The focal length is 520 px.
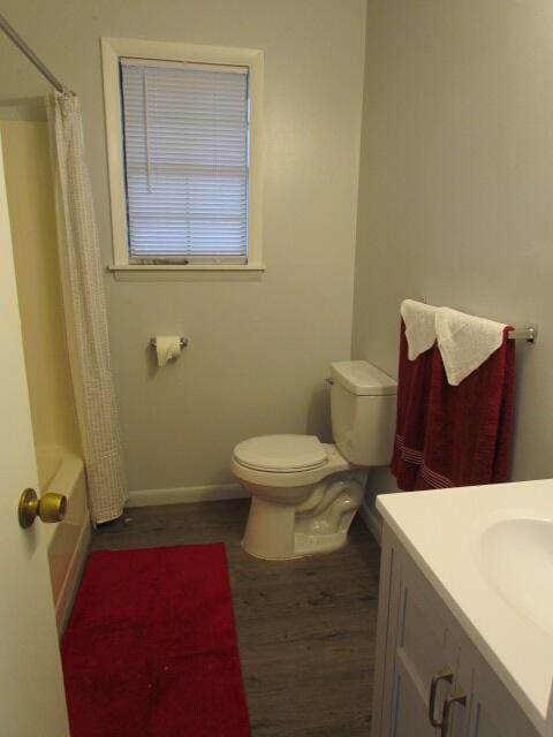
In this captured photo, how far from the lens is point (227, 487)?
110 inches

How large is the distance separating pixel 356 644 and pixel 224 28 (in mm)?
2575

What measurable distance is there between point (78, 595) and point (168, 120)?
2074mm

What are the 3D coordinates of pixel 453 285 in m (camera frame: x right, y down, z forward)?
(0.59, -0.28, 1.71)

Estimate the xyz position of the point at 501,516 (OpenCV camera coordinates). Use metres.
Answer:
(0.43, 0.28, 0.98)

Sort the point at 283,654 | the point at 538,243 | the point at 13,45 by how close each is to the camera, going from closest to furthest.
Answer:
the point at 538,243 → the point at 283,654 → the point at 13,45

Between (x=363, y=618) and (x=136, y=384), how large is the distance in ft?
4.89

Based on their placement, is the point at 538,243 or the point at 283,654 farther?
the point at 283,654

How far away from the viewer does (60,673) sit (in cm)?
104

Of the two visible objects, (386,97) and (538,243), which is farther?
(386,97)

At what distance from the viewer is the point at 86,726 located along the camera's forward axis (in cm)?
149

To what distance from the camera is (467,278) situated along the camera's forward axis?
1625 millimetres

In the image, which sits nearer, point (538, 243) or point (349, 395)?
point (538, 243)

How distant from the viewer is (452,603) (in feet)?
2.54

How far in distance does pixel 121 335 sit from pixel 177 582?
3.81ft

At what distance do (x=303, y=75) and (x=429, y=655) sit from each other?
2.39 meters

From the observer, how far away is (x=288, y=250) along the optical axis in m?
2.57

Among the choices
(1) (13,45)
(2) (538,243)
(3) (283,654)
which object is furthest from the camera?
(1) (13,45)

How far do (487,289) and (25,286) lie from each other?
194 centimetres

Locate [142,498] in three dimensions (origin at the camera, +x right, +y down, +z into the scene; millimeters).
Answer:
(-709, 685, 2725)

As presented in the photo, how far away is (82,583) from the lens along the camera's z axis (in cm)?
210

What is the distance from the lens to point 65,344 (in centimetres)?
242

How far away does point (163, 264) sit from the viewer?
2480 mm
